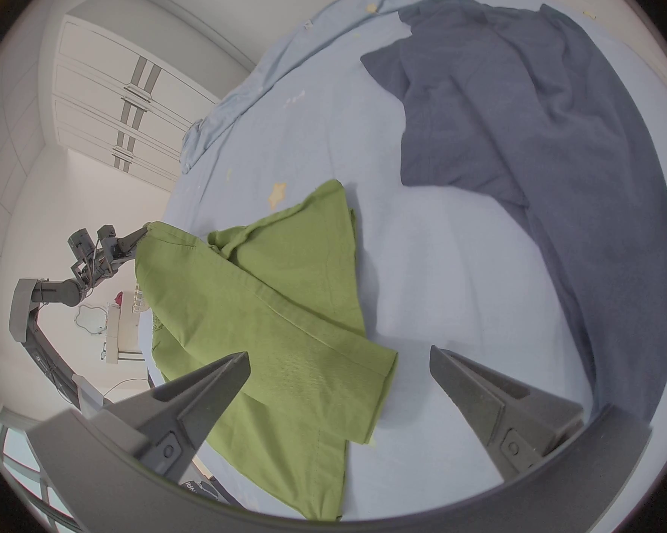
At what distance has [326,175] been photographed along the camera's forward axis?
7.28 inches

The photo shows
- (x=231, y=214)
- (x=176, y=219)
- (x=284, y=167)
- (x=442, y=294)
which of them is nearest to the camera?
(x=442, y=294)

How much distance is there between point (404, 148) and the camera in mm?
131

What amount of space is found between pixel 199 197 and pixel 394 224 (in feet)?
1.823

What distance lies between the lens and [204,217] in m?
0.375

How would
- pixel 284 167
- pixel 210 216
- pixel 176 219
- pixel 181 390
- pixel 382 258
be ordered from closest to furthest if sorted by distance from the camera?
1. pixel 181 390
2. pixel 382 258
3. pixel 284 167
4. pixel 210 216
5. pixel 176 219

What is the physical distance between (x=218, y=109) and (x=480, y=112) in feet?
2.951

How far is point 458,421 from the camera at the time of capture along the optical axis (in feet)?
0.264

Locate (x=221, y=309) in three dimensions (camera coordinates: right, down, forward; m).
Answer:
(-0.125, 0.048, 0.197)

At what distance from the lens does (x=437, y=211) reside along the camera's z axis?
4.60 inches

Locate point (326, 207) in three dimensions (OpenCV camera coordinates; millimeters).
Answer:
(-6, -50, 159)

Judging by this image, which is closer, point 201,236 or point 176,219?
point 201,236

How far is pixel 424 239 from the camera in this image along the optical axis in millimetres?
118

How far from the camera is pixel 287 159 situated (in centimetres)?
23.5

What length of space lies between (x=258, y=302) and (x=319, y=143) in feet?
0.625

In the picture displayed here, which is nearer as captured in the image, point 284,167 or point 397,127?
point 397,127

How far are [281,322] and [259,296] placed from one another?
0.130 ft

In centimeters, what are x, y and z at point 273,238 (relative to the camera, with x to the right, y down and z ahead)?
(-6.0, -2.8, 19.0)

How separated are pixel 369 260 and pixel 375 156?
9.6cm

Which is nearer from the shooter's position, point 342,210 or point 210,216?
point 342,210

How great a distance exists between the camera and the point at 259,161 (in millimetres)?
288

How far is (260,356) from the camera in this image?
0.478ft

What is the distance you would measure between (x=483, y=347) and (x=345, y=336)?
82 mm
